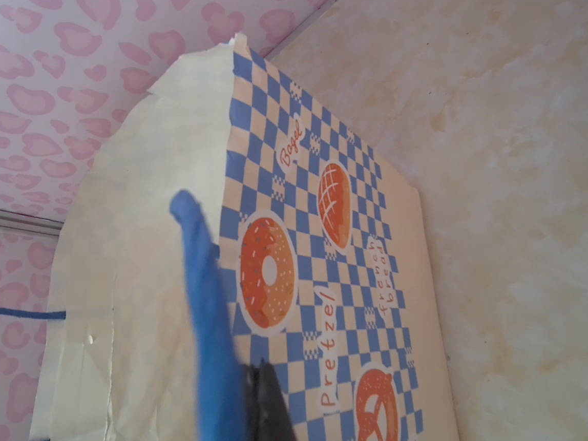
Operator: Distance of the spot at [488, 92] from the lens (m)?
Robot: 0.356 m
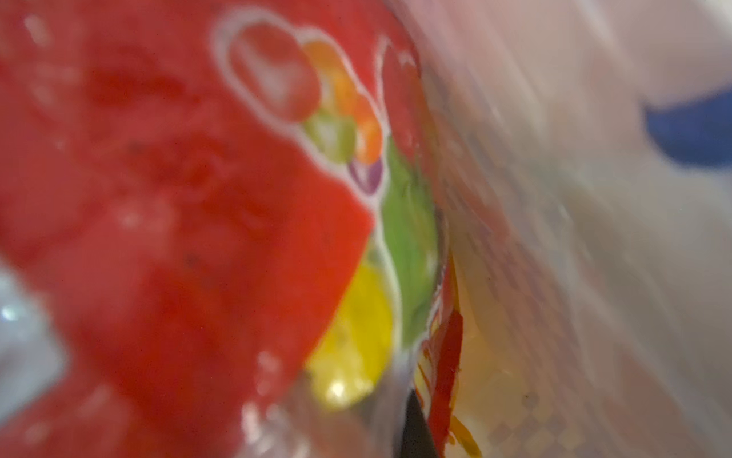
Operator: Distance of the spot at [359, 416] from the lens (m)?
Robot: 0.070 m
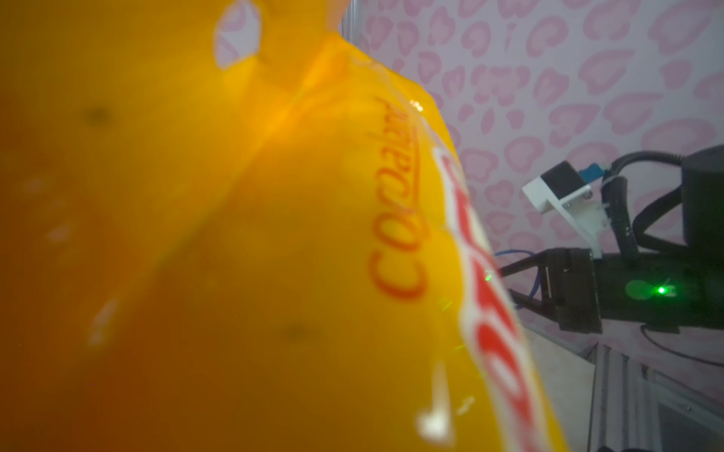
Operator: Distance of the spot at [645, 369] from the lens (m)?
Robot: 0.527 m
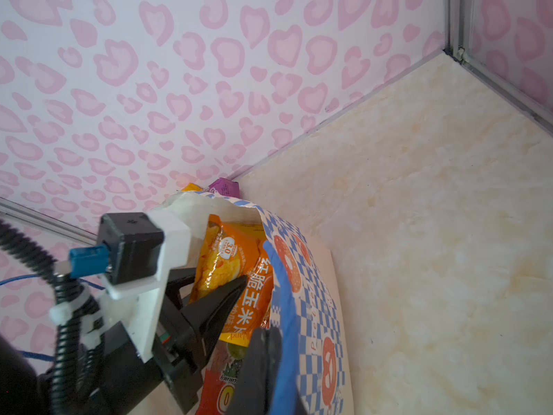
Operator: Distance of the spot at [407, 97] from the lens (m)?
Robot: 0.497 m
